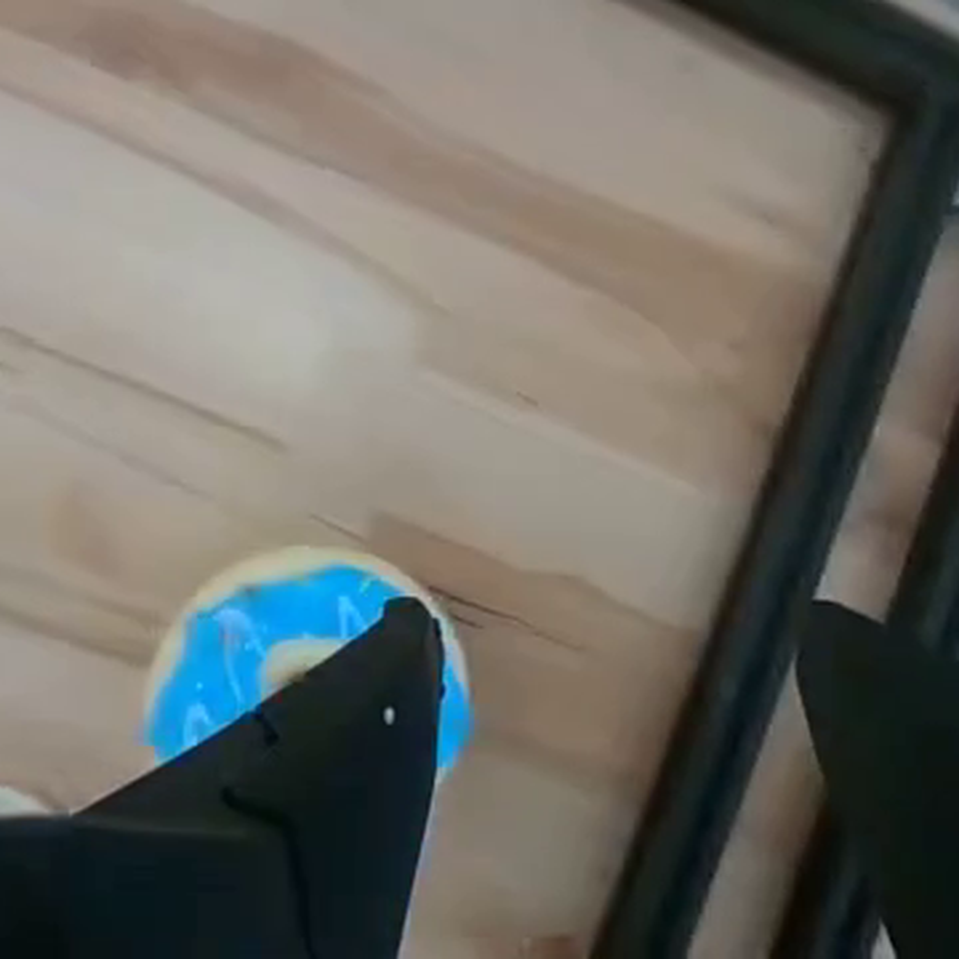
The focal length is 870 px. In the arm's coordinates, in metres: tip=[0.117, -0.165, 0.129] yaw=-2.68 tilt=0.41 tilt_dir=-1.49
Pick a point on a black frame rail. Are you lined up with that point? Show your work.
Black frame rail: at (805, 507)
Where the gripper would land: (498, 563)
Error right in the image: about 0.091 m
Error up in the image: about 0.016 m
Image right, in the arm's axes = (cos(yaw), sin(yaw)) = (cos(-2.68), sin(-2.68)) = (-0.895, -0.445)
Image up, in the arm's axes = (-sin(yaw), cos(yaw)) = (0.445, -0.895)
Move = error right * image right + error up * image up = 0.091 * (-0.895, -0.445) + 0.016 * (0.445, -0.895) = (-0.074, -0.055) m
New position = tip + move = (0.117, -0.165) + (-0.074, -0.055) = (0.043, -0.220) m
Distance to move = sqrt((-0.074)^2 + (-0.055)^2) = 0.092 m
Lined up (within 0.02 m)? 0.092 >= 0.02, so no
